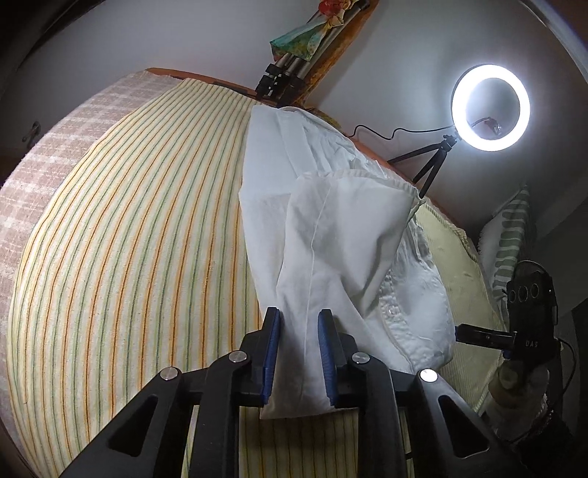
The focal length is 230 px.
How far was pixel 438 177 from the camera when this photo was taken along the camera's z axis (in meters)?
0.604

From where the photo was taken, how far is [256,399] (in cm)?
6.3

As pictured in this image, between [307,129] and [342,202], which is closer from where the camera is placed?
[342,202]

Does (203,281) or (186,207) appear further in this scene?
(186,207)

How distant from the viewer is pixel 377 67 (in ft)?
1.082

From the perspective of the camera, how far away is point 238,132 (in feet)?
0.807

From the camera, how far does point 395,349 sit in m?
0.136

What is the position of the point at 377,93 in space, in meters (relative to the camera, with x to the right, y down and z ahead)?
(0.182, -0.357, 0.386)

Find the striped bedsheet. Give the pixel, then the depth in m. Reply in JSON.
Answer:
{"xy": [128, 257], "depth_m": 0.121}

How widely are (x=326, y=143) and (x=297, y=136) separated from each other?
10.2 cm

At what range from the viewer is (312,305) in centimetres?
12.5

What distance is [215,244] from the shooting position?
6.19 inches

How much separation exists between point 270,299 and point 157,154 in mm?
173

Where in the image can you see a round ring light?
[490, 107]

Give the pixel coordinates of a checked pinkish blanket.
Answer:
(44, 154)

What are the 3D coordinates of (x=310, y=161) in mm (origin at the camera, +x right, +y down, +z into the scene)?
(17, -108, 247)

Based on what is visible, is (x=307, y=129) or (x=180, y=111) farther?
(x=307, y=129)

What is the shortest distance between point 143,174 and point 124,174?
19mm

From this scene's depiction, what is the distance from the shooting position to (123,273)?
0.114 m

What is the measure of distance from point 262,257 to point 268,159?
0.128 m
